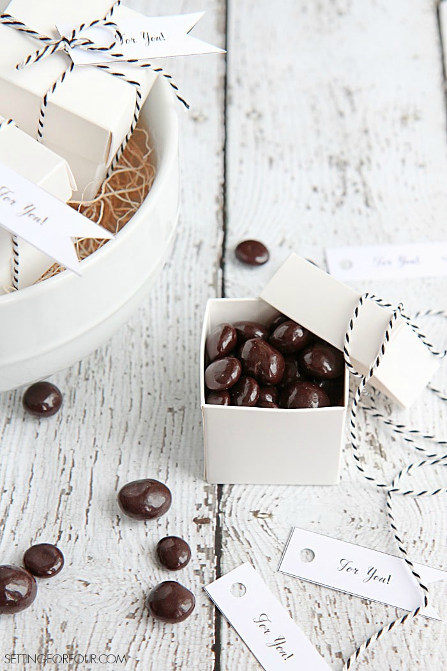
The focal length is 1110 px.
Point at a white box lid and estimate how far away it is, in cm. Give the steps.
Position in the image: (366, 334)
Opposite edges: (278, 271), (427, 383)
Apparent size = √((427 - 278)² + (383 - 271)²) = 186 px
Actual size ≈ 6.9 cm
Depth = focal length × actual size / apparent size = 1110 × 6.9 / 186 = 41.2 cm
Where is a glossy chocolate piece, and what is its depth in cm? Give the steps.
Position in the image: (145, 499)
Opposite edges: (118, 499), (172, 498)
Apparent size = √((172 - 118)² + (499 - 498)²) = 54 px
Actual size ≈ 2.0 cm
Depth = focal length × actual size / apparent size = 1110 × 2.0 / 54 = 41.1 cm
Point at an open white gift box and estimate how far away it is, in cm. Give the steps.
Position in the image: (317, 427)
Opposite edges: (230, 482), (365, 303)
Apparent size = √((365 - 230)² + (482 - 303)²) = 224 px
Actual size ≈ 8.3 cm
Depth = focal length × actual size / apparent size = 1110 × 8.3 / 224 = 41.1 cm
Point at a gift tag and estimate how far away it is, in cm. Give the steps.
Position in the image: (142, 39)
Opposite edges: (60, 35), (222, 50)
Apparent size = √((222 - 60)² + (50 - 35)²) = 163 px
Actual size ≈ 5.9 cm
Depth = focal length × actual size / apparent size = 1110 × 5.9 / 163 = 40.2 cm
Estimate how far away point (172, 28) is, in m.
0.41
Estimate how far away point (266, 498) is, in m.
0.41
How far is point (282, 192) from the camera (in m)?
0.52
